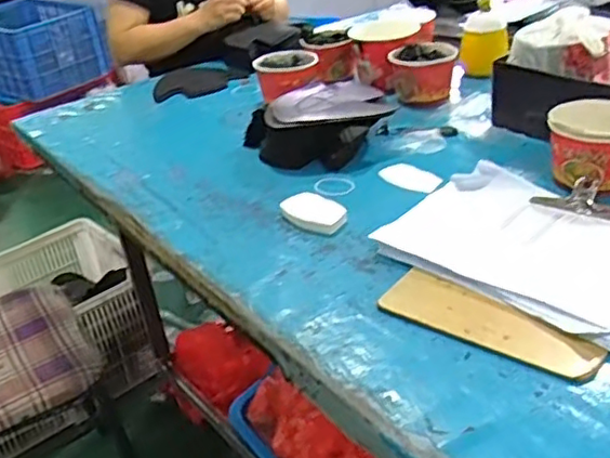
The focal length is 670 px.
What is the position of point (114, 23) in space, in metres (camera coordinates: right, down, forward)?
(-0.428, -0.460, 1.515)

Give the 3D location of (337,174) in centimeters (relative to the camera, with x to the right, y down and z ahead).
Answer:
(4.8, -7.9, 97.5)

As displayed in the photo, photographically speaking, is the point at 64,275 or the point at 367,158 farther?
the point at 64,275

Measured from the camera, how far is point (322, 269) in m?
0.796

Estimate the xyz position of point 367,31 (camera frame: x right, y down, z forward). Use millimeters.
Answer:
(114, -361, 1238)

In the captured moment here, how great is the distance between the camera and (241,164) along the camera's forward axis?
3.524 feet

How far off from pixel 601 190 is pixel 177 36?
102.8 centimetres

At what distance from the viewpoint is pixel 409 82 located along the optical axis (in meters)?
1.161

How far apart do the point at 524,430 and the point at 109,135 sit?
932 millimetres

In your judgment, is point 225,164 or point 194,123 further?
point 194,123

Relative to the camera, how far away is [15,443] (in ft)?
5.068

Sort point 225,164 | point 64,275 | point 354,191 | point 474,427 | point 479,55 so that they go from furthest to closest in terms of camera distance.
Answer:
point 64,275
point 479,55
point 225,164
point 354,191
point 474,427

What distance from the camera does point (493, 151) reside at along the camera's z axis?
1.079 metres

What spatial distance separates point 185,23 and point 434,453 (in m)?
1.221

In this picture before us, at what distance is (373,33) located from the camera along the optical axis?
4.031 feet

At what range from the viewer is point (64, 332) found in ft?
3.944

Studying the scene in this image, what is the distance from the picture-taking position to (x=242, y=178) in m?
1.020

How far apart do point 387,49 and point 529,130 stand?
0.310 meters

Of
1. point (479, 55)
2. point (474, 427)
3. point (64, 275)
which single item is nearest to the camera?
point (474, 427)

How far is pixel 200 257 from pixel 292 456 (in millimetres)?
610

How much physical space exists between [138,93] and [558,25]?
0.881 m

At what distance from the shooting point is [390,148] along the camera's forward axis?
3.396ft

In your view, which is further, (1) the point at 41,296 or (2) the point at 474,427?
(1) the point at 41,296
